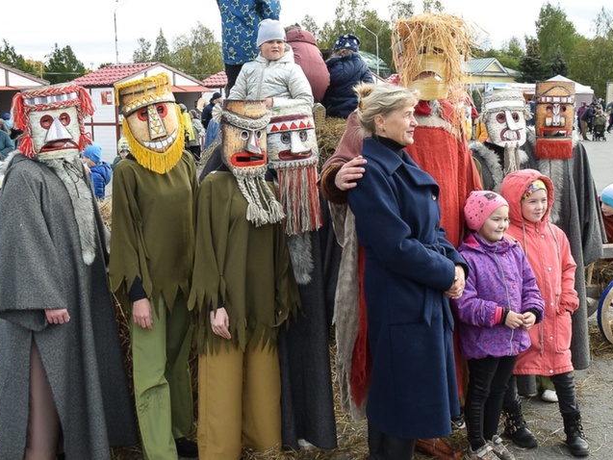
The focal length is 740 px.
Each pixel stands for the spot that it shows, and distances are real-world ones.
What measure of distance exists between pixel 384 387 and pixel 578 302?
1515mm

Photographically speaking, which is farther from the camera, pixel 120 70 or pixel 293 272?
pixel 120 70

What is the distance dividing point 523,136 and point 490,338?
1550mm

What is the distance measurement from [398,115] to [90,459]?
222 centimetres

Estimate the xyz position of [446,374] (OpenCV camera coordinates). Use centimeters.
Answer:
(63, 65, 331)

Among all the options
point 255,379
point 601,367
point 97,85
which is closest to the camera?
point 255,379

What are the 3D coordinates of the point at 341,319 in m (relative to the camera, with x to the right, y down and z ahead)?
(0.16, 0.42, 3.50)

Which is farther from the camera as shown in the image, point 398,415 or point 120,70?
point 120,70

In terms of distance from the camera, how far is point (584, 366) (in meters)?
4.68

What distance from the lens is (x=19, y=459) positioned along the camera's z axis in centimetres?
357

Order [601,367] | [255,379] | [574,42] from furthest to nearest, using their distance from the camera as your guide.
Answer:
[574,42] > [601,367] > [255,379]

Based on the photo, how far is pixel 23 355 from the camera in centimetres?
353

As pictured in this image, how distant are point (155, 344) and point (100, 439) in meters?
0.51

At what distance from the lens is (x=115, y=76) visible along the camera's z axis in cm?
2057

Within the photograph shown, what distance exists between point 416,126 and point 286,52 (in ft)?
5.14

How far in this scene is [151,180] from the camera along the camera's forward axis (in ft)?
12.1

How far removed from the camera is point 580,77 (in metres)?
65.2

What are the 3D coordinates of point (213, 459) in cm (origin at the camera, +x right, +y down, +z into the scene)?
(-47, 116, 378)

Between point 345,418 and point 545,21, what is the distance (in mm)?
74410

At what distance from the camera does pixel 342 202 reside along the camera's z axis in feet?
11.1

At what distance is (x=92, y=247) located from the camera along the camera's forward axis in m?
3.70

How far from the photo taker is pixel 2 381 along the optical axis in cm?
355

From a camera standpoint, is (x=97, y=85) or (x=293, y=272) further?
(x=97, y=85)
